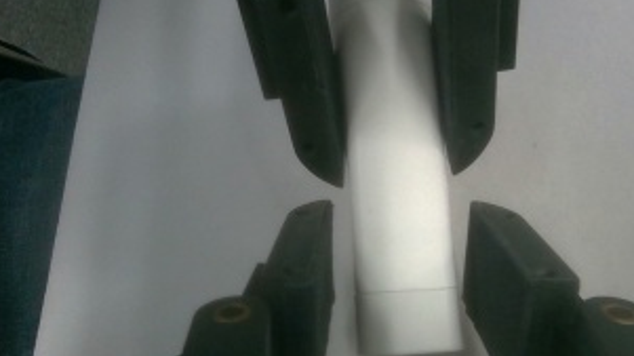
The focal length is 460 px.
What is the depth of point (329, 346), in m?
0.117
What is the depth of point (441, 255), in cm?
8.6
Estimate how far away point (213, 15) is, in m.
0.167
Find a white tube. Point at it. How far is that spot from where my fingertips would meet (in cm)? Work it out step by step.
Where the fingertips would meet: at (395, 233), depth ≈ 11.2 cm
White tube: at (407, 314), depth ≈ 8.3 cm
Forward = object depth - fingertip depth = 8.3 - 11.2 = -2.9 cm
Right of the fingertips ≈ 0.0 cm
Down from the fingertips ≈ 1.3 cm
Total distance = √(forward² + right² + down²) = √((-2.9)² + 0.0² + 1.3²) = 3.2 cm
